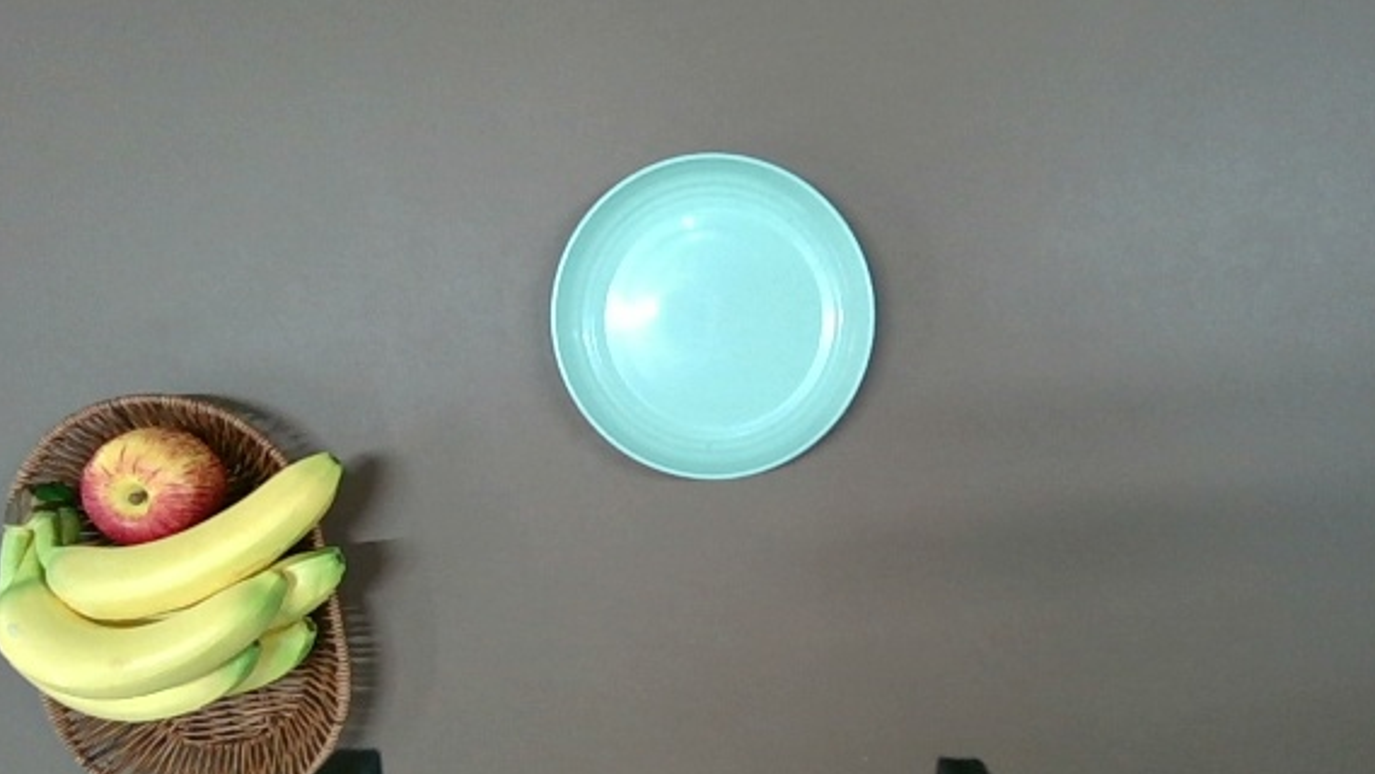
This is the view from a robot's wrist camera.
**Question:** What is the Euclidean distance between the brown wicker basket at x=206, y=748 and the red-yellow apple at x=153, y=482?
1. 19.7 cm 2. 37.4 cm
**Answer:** 1

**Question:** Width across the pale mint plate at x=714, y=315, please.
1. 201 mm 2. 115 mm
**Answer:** 1

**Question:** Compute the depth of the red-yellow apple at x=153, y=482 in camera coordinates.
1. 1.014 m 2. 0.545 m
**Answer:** 2

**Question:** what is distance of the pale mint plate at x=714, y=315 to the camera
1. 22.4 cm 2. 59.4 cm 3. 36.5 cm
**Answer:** 2

